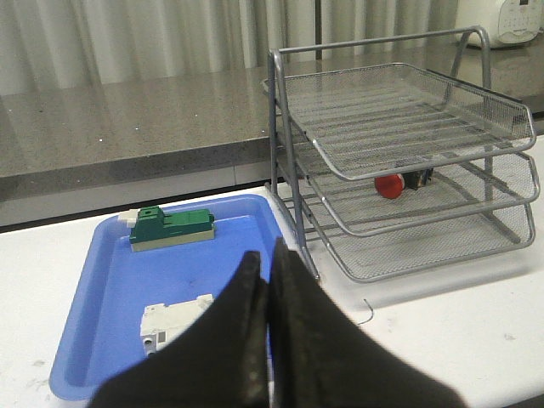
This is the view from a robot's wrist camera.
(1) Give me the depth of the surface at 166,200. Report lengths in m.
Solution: 0.749
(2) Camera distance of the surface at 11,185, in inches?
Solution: 26.3
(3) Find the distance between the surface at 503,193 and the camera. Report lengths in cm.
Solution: 55.5
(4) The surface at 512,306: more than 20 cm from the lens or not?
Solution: Yep
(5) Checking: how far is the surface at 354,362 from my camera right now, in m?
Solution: 0.067
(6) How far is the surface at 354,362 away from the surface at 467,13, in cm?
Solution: 144.8
